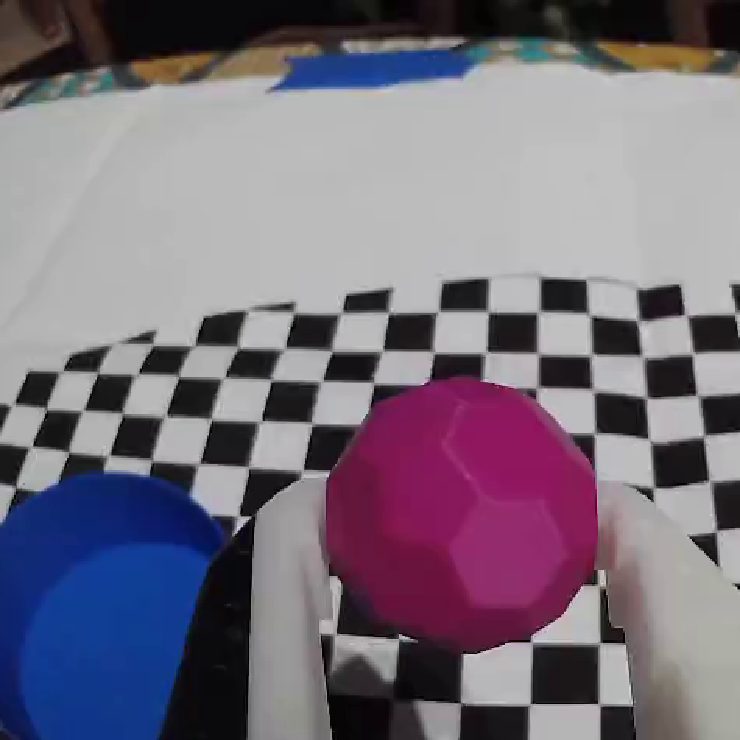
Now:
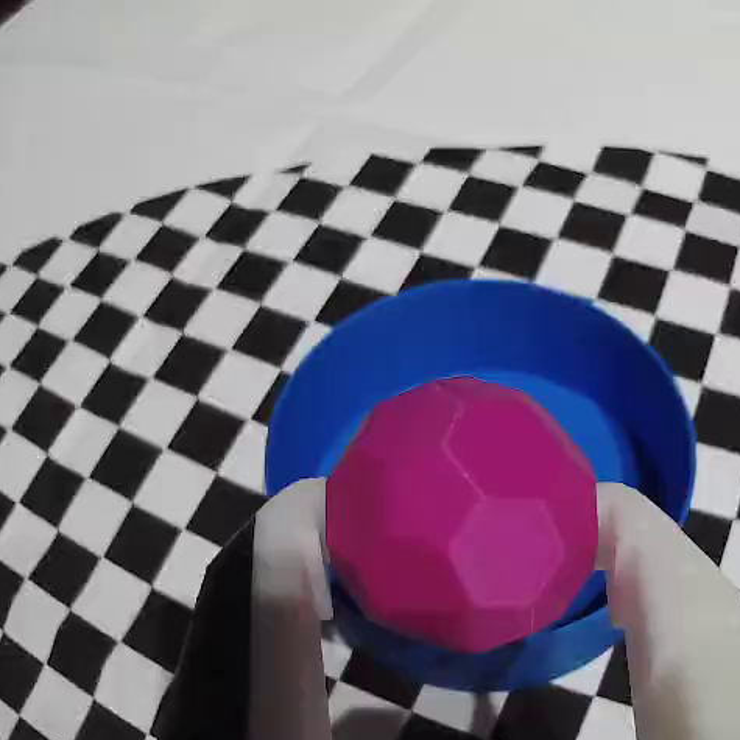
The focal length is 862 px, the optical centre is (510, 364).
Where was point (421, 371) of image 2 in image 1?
[72, 556]
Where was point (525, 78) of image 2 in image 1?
[143, 269]
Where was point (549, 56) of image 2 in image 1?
[163, 241]
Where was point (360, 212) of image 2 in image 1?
[23, 428]
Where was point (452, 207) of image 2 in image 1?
[87, 408]
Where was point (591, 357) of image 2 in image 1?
[180, 521]
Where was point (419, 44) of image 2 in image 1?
[63, 256]
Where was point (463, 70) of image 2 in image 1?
[95, 274]
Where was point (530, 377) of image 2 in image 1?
[153, 545]
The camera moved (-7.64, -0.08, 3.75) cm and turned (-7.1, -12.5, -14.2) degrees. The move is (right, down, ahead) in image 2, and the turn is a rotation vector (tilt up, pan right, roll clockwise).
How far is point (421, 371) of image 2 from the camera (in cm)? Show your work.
Same point in image 1: (72, 556)
Lens distortion: too large to triangulate
Depth ≈ 25.1 cm
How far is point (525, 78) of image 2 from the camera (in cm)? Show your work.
Same point in image 1: (143, 269)
Lens distortion: too large to triangulate
Depth ≈ 35.1 cm
